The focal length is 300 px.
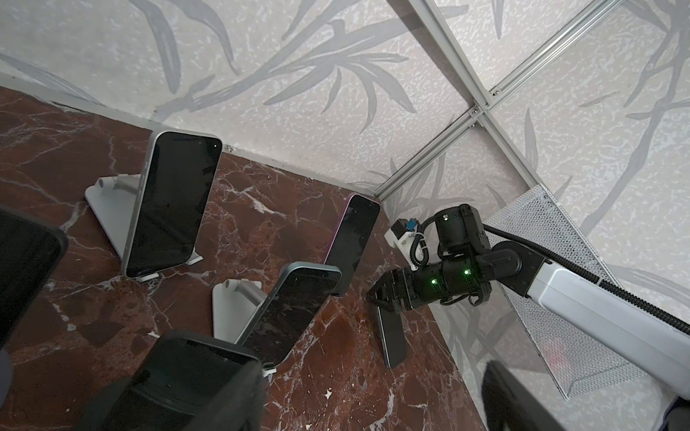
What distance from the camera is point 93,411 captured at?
0.27 m

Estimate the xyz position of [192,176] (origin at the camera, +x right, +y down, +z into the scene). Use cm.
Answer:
(-15.3, -3.8, 32.0)

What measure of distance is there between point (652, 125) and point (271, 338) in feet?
2.60

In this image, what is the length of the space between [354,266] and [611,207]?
56.5cm

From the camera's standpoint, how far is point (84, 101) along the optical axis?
427mm

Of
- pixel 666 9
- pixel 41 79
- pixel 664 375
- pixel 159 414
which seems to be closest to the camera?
pixel 159 414

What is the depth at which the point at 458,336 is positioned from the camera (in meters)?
0.76

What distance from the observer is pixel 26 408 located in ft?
0.82

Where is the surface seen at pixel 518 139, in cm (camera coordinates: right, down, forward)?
(43.9, -18.0, 70.6)

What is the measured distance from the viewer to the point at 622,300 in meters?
0.32

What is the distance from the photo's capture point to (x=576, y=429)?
58.0 centimetres

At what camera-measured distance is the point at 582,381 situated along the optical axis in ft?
1.72

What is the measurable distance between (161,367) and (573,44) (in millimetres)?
918

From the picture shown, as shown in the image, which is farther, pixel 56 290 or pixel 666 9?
pixel 666 9

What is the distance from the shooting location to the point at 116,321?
1.029 ft

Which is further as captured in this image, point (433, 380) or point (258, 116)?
point (433, 380)

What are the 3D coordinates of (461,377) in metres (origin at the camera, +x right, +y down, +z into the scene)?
(0.278, 0.357, 0.686)

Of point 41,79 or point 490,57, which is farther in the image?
point 490,57

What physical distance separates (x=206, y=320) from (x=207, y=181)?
0.500ft

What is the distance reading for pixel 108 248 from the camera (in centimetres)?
34.3

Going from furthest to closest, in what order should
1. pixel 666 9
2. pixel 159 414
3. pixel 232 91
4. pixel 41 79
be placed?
pixel 666 9 → pixel 232 91 → pixel 41 79 → pixel 159 414

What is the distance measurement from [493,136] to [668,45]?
1.186 feet

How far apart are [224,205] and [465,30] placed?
21.33 inches
